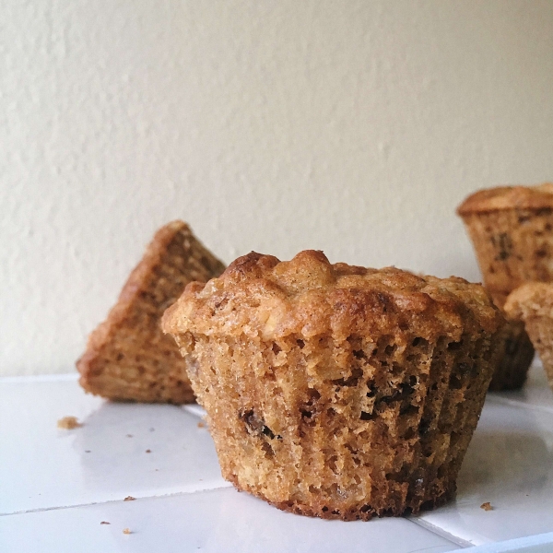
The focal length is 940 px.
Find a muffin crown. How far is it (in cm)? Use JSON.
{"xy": [328, 300], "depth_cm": 18.9}
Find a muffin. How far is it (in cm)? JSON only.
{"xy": [336, 381], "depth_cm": 19.0}
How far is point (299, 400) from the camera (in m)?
0.19
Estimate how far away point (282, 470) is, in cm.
19.8
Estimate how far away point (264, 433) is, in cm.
19.8
